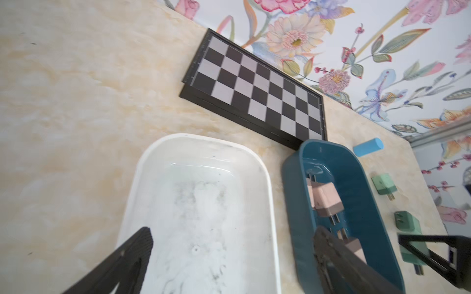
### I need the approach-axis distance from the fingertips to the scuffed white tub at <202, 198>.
12.0 cm.

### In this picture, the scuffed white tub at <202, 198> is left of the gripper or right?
Left, judging by the image.

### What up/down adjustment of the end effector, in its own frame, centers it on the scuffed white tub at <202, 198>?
Move 8.9 cm down.

